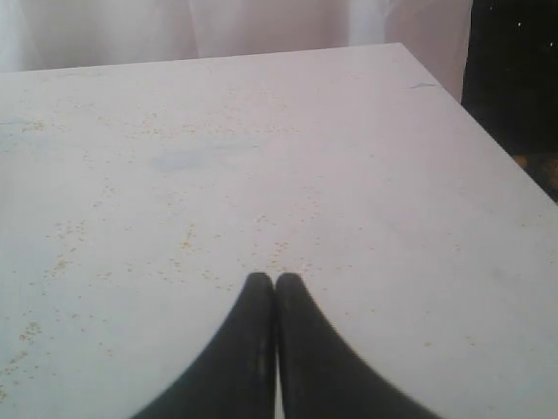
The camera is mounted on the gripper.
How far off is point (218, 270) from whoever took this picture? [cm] It's 35 centimetres away.
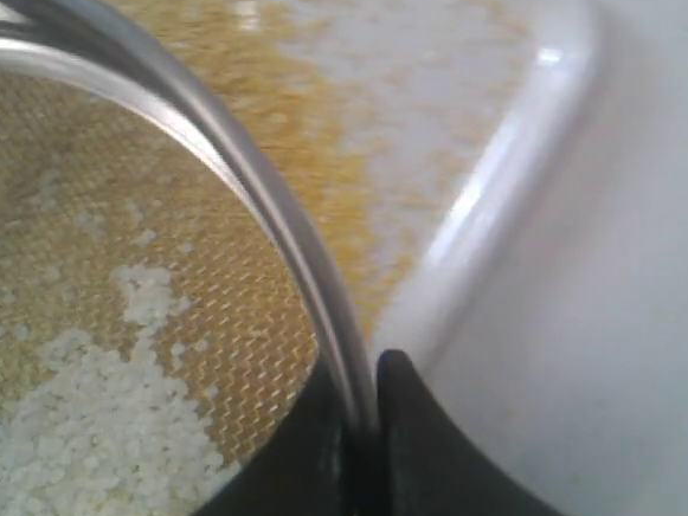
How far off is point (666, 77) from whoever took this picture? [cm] It's 18 centimetres away.
